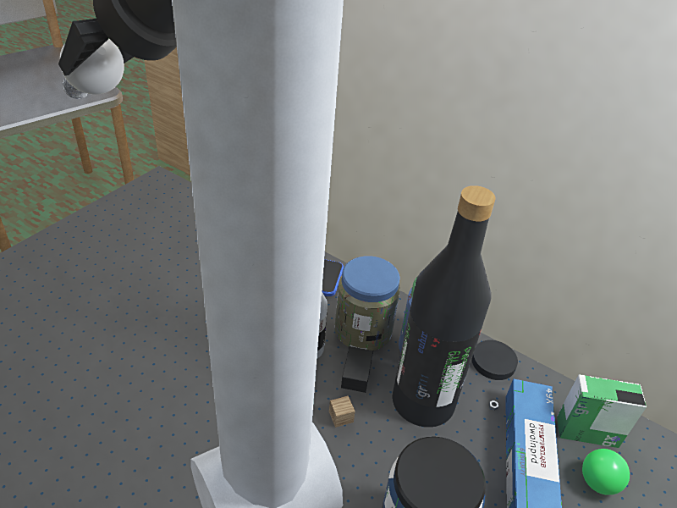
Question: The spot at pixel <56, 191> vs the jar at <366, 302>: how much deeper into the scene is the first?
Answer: 135.3 centimeters behind.

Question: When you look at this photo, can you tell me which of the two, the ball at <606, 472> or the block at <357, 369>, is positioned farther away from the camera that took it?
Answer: The block sits farther back.

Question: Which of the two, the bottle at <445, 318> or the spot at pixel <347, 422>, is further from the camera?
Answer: The farther one is the spot at pixel <347, 422>.

